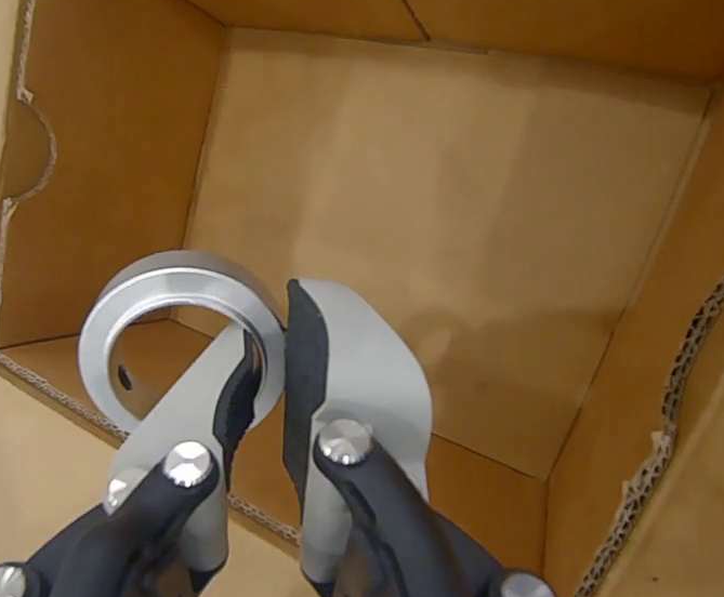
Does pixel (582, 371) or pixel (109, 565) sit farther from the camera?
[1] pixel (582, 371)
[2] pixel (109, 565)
[1] pixel (582, 371)
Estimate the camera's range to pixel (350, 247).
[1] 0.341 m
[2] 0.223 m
[1] 0.341 m
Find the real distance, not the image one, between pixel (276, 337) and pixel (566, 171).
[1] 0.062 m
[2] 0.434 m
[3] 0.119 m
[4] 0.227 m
[4] 0.227 m
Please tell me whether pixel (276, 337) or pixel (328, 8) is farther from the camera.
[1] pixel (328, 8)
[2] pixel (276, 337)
[1] pixel (328, 8)
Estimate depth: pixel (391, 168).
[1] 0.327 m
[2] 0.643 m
[1] 0.327 m
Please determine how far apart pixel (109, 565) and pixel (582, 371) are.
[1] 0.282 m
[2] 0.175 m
[1] 0.282 m
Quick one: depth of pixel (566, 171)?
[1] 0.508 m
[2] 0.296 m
[2] 0.296 m
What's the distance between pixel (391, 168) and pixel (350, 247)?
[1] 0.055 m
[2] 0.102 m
[1] 0.055 m
